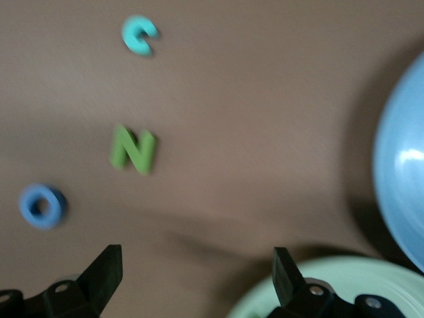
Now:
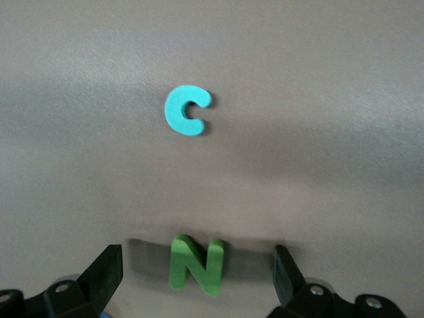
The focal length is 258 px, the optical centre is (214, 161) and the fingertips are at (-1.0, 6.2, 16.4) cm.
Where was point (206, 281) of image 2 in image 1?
[140, 162]
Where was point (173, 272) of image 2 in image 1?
[113, 149]
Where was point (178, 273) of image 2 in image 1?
[117, 150]
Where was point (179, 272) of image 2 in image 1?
[118, 150]
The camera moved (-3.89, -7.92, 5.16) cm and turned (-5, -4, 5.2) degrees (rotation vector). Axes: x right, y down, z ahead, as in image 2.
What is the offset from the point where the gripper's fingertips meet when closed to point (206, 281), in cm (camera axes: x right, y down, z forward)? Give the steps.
In image 1: (140, 162)
Lens distortion: small
With the camera's turn undone = (140, 162) rotated by (5, 4, -5.2) degrees = (158, 145)
Parallax in y = 145 − 281 = -136 px
Pixels from centre = 145 − 161 = -16 px
Depth = (focal length × move down − pixels from centre × move ahead) / parallax = (258 × (-7.92) − (-16) × 5.16) / (-136) = (-2043.36 − (-82.56)) / (-136) = -1960.8 / (-136) = 14.4 cm
Right of the camera = (x − centre x) × depth / focal length = (206 − 214) × 14.4 / 258 = -0.4 cm
Down from the camera = (y − centre y) × depth / focal length = (281 − 161) × 14.4 / 258 = 6.7 cm
Offset = (right, down, depth) − fingertips = (-0.4, 6.7, 14.4) − (-1.0, 6.2, 16.4) = (0.6, 0.5, -2.0) cm
Would closing now pinch that exact spot? yes
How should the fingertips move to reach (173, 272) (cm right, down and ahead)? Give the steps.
In image 1: (113, 149)
Lens distortion: small
With the camera's turn undone = (113, 149) rotated by (5, 4, -5.2) degrees = (131, 135)
Parallax in y = 135 − 272 = -137 px
Pixels from centre = 135 − 161 = -26 px
Depth = (focal length × move down − pixels from centre × move ahead) / parallax = (258 × (-7.92) − (-26) × 5.16) / (-137) = (-2043.36 − (-134.16)) / (-137) = -1909.2 / (-137) = 13.9 cm
Right of the camera = (x − centre x) × depth / focal length = (173 − 214) × 13.9 / 258 = -2.2 cm
Down from the camera = (y − centre y) × depth / focal length = (272 − 161) × 13.9 / 258 = 6.0 cm
Offset = (right, down, depth) − fingertips = (-2.2, 6.0, 13.9) − (-1.0, 6.2, 16.4) = (-1.2, -0.2, -2.5) cm
Would closing now pinch that exact spot? yes
